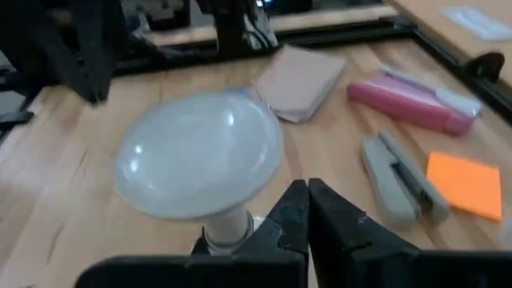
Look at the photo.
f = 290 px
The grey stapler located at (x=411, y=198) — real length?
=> Around 100 millimetres.
